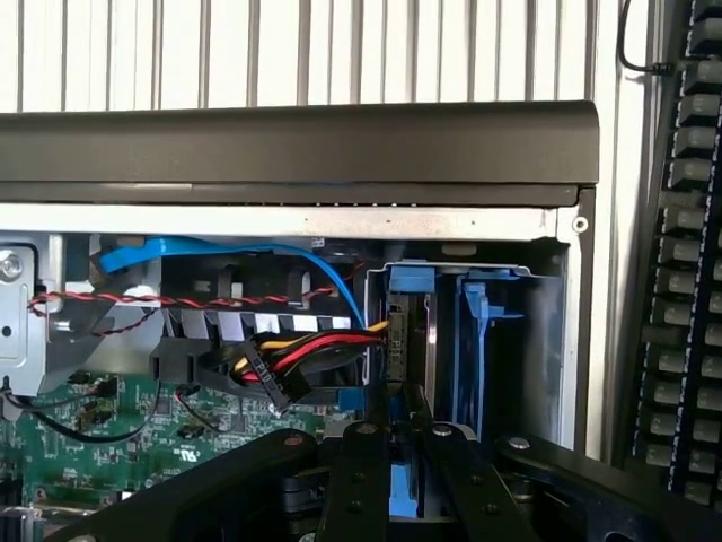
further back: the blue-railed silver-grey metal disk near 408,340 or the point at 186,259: The point at 186,259.
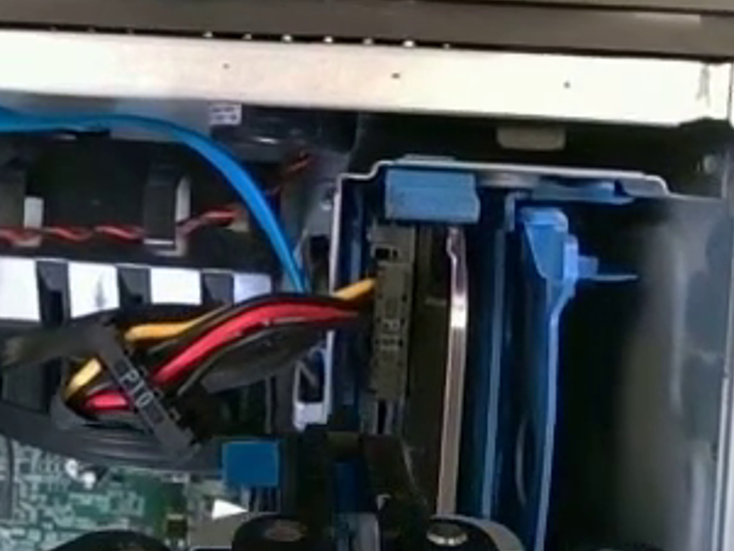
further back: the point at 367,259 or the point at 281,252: The point at 281,252.
